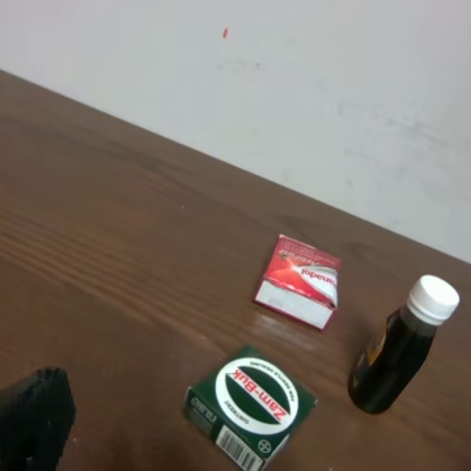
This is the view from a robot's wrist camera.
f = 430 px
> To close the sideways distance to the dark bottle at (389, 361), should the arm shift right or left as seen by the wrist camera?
right
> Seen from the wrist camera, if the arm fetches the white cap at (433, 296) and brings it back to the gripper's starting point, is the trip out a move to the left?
no
